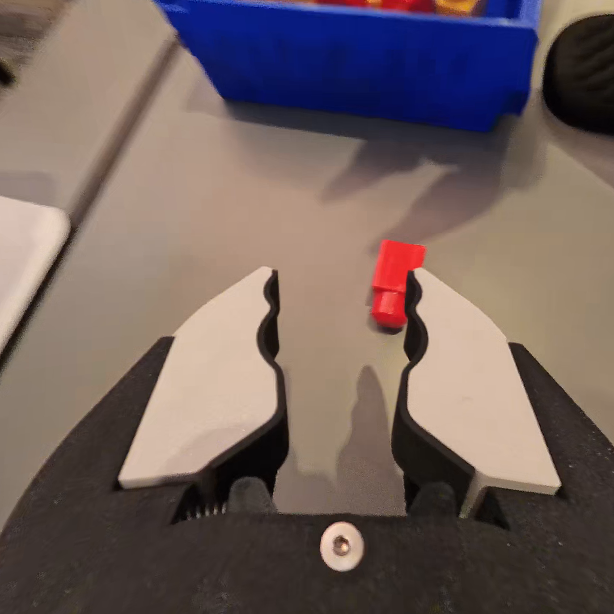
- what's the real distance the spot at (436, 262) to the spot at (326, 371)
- 4.7 inches
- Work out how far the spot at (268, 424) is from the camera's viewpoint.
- 2.9 inches
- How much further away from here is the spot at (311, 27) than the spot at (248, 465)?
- 7.1 inches
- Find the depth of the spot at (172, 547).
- 2.1 inches
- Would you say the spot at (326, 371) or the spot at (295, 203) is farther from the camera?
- The spot at (295, 203)
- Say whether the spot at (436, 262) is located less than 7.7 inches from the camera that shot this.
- No
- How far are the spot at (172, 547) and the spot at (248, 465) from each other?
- 0.8 inches
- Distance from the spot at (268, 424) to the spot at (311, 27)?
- 11.3 inches
